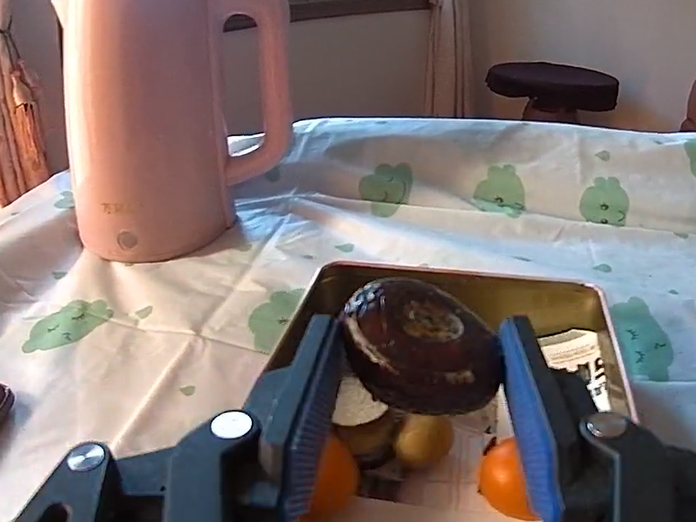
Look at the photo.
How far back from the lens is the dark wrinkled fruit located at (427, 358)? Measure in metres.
0.107 metres from the camera.
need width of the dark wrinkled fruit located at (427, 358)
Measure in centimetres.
It measures about 4.1 centimetres.
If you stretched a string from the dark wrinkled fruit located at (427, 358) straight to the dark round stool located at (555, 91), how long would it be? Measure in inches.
Roughly 79.1 inches.
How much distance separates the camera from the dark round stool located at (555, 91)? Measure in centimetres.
Its depth is about 197.5 centimetres.
